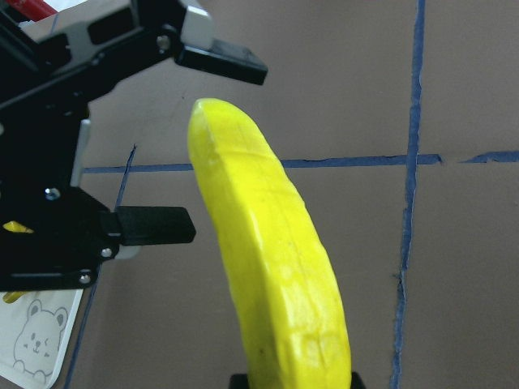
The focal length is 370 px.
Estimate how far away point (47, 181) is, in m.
0.152
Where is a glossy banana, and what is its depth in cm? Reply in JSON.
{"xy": [280, 273], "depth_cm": 12.0}
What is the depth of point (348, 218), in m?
0.368
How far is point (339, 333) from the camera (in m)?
0.118
